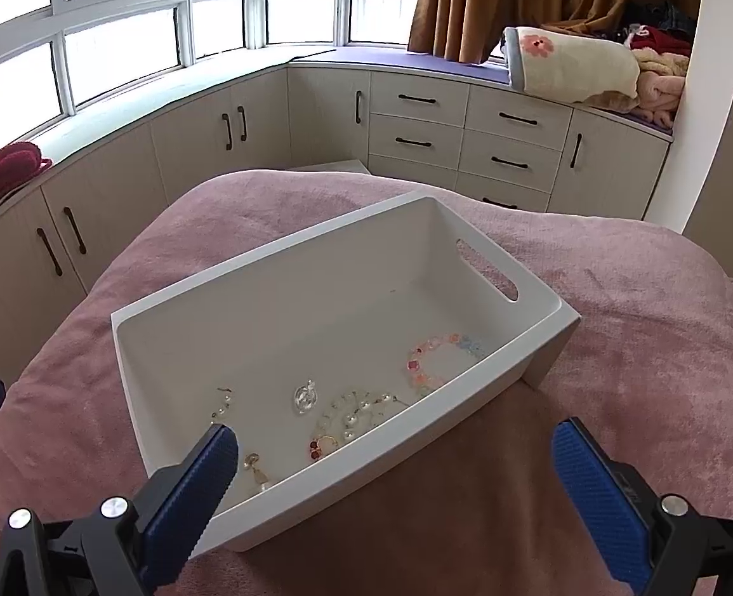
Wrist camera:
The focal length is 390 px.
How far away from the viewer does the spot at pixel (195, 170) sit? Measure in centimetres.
106.9 centimetres.

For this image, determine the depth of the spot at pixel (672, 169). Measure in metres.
0.919 metres.

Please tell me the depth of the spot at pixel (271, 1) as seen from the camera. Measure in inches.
65.8 inches.

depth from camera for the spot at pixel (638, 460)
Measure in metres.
0.228 metres.

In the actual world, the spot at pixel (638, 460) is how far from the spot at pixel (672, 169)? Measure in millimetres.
1169 millimetres.

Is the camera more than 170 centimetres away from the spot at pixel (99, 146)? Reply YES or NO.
NO.

